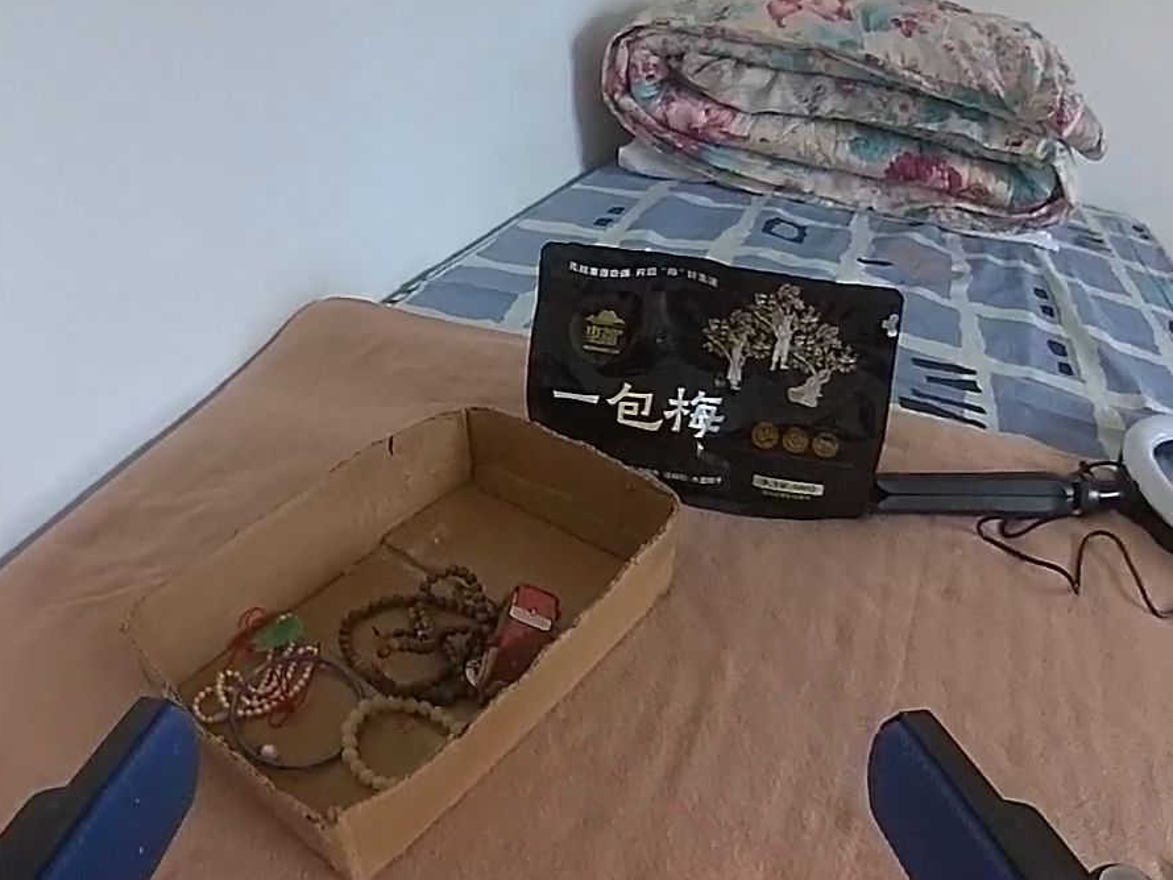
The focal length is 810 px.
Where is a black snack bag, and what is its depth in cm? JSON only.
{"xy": [742, 389], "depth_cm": 49.7}
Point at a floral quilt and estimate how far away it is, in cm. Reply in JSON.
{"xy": [859, 98], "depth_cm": 98.3}
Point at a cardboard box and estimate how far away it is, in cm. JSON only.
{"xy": [486, 489], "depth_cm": 52.6}
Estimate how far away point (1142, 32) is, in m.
1.01
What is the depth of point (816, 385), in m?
0.48
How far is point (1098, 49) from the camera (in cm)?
108.1
